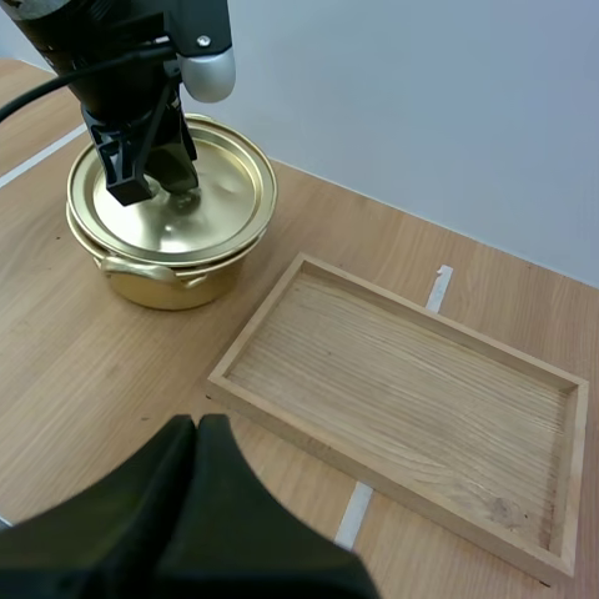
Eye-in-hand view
What's the z-distance of the wooden tray near [401, 373] from the camera? (Unit: millimetres) Tell me briefly.
Answer:
It's about 389 mm away.
How long is the wooden tray near [401, 373] at its longest point? (Unit: millimetres) Tell me briefly.
Answer:
I'd say 260 mm.
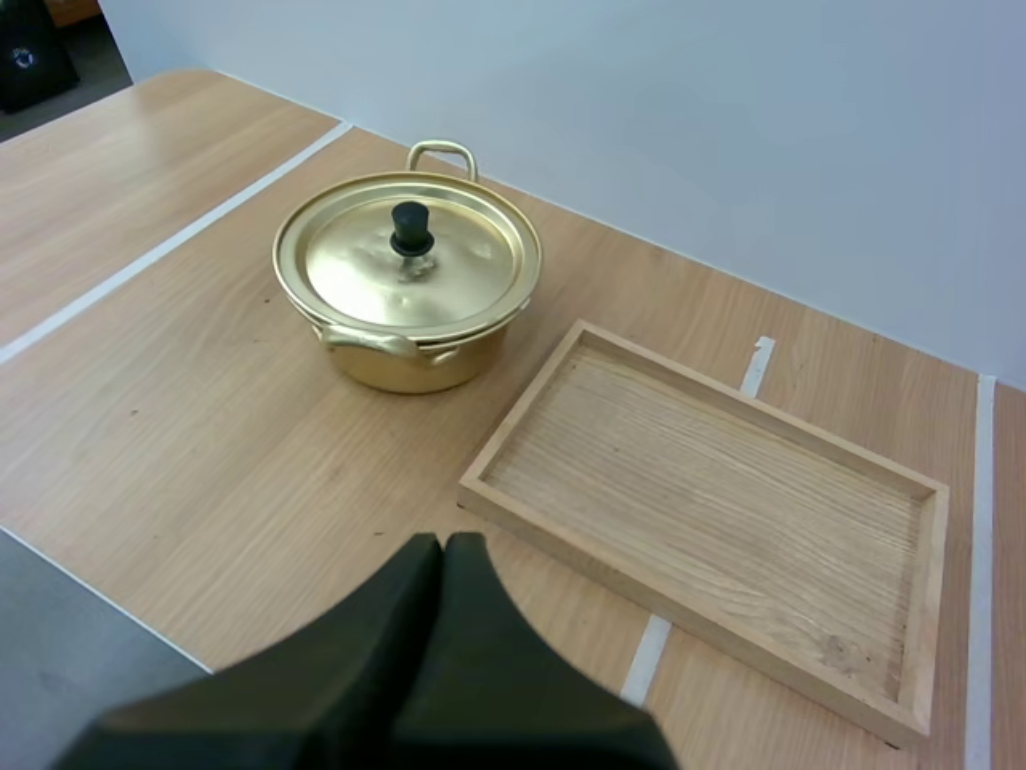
What's the z-distance of the wooden tray near [706, 483] from the camera? (Unit: millimetres) Tell me briefly.
Answer:
It's about 385 mm away.
